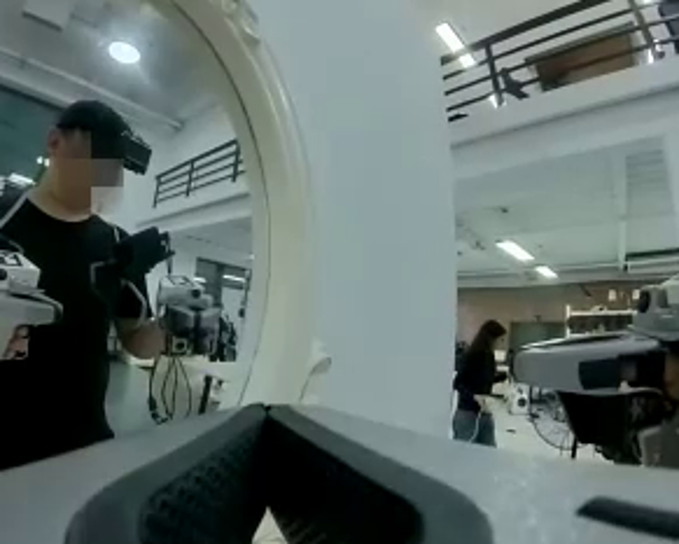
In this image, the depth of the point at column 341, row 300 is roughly 18.2 in.
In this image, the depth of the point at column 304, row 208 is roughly 14.9 in.
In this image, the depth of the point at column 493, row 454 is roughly 3.2 in.
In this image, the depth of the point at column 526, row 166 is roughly 99.9 in.
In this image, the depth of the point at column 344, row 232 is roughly 18.4 in.
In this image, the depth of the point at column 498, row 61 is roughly 111.9 in.
